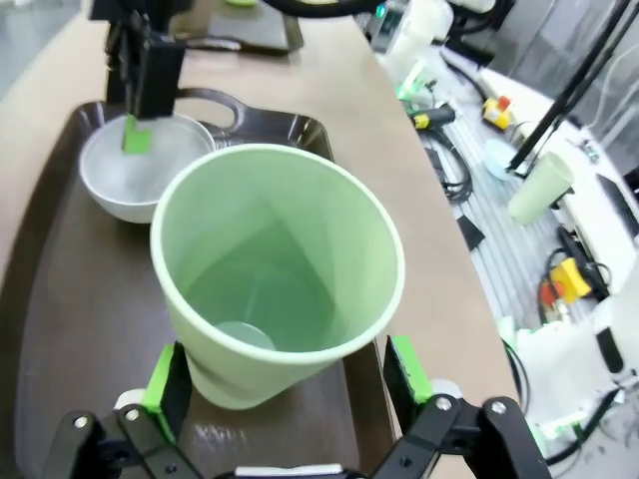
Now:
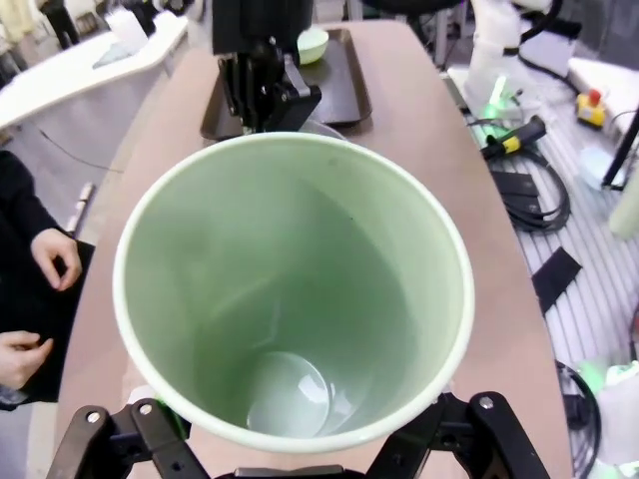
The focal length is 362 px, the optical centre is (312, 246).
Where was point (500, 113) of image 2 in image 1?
[410, 97]
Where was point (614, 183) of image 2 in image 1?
[518, 172]
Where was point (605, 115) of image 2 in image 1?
[510, 121]
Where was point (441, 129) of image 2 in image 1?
[367, 79]
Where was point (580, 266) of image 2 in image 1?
[483, 236]
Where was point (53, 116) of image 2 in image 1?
out of view
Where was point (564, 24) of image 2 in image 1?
[477, 52]
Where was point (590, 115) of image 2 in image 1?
[496, 117]
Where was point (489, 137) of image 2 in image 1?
hidden
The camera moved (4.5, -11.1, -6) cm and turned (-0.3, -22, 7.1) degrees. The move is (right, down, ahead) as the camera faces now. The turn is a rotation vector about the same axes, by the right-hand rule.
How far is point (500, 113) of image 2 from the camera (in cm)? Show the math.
Match in image 1: (410, 97)
Lens distortion: too large to triangulate
Depth by eye: about 75.7 cm
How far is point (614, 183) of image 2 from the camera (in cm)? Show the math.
Match in image 1: (518, 172)
Lens distortion: too large to triangulate
Depth by eye: about 54.4 cm
